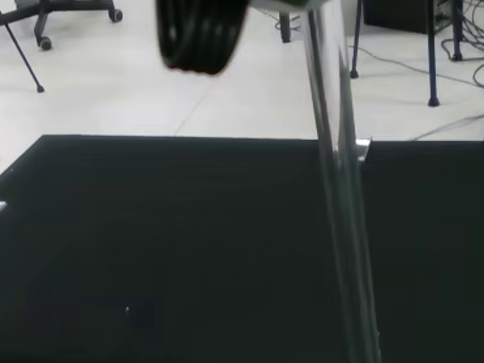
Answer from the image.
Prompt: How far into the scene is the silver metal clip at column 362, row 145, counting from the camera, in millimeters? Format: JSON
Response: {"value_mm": 731}

